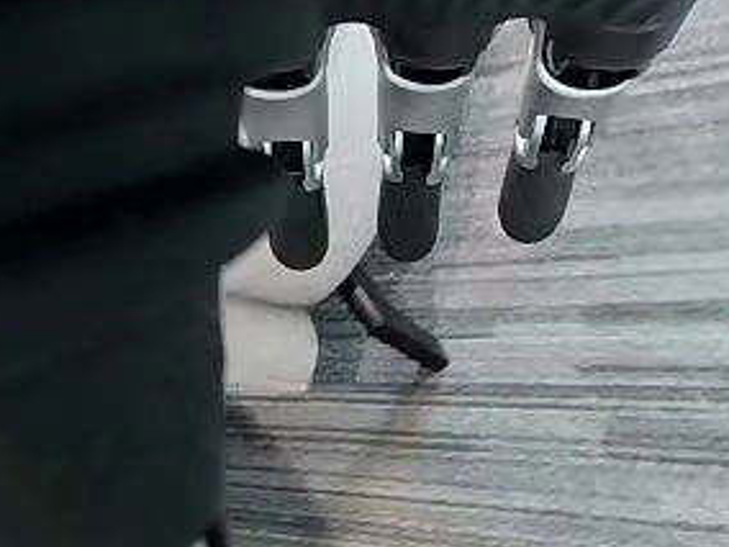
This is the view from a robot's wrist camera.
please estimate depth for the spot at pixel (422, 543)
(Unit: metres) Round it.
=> The spot at pixel (422, 543) sits about 0.63 m away.
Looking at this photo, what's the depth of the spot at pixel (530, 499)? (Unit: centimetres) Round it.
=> I'd say 59 cm.
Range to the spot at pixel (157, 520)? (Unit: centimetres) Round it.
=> About 6 cm.
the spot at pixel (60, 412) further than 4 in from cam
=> no
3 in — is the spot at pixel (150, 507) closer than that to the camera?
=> yes
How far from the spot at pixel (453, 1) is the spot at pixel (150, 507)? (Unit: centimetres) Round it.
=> That's roughly 6 cm.
